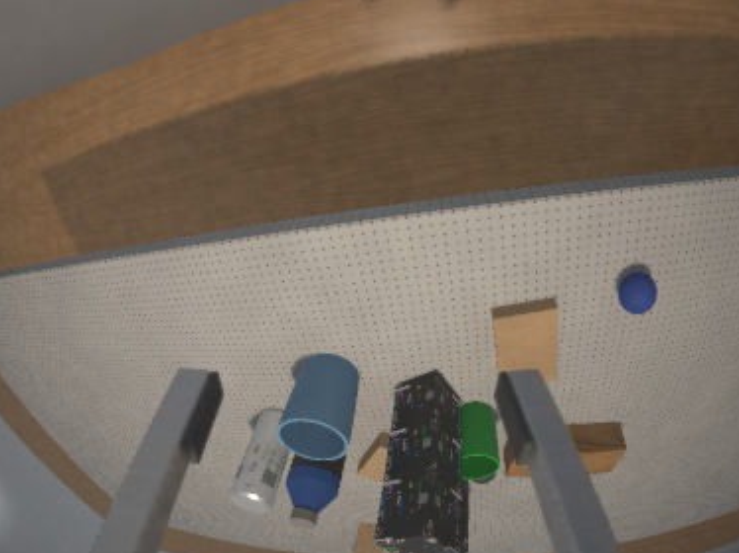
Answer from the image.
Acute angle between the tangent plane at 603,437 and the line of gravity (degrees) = 0 degrees
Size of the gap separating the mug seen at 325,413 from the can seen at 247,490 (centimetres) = 4.6 centimeters
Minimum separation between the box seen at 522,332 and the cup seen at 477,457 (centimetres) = 4.4 centimeters
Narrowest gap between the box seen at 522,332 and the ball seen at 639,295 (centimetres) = 6.1 centimeters
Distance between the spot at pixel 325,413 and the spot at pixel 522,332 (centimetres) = 20.3 centimeters
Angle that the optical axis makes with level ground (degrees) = 55 degrees
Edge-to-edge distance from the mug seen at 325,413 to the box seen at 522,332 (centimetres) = 15.1 centimeters
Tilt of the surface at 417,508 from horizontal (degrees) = 90 degrees
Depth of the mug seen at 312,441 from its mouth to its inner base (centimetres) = 9.0 centimeters
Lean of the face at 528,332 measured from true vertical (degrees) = 90 degrees
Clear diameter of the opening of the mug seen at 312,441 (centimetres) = 6.7 centimeters
